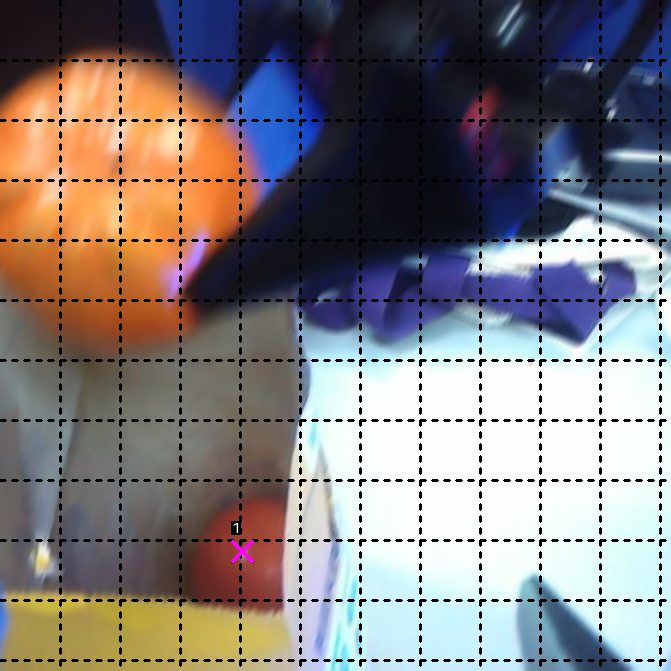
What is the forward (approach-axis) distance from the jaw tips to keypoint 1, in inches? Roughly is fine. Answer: Along the tool axis, keypoint 1 sits beyond the tool tip by 7 in.
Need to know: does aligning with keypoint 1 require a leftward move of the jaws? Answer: yes
